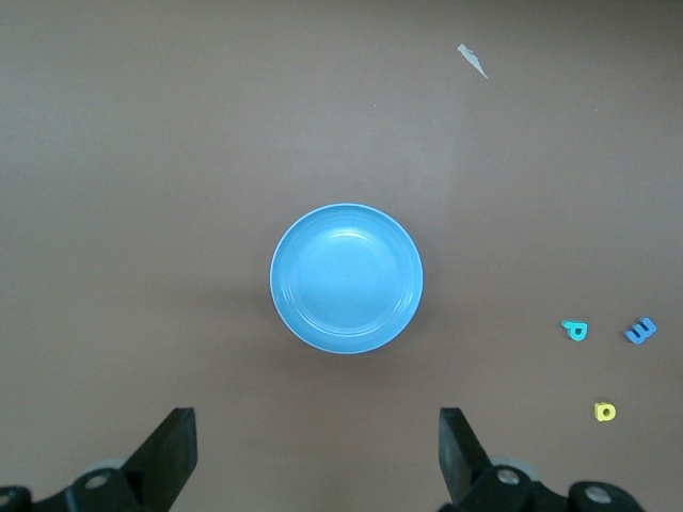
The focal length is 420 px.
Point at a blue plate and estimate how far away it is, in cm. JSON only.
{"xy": [347, 266], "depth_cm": 55.1}
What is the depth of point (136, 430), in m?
0.587
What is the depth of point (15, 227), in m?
0.556
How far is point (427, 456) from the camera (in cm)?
58.5
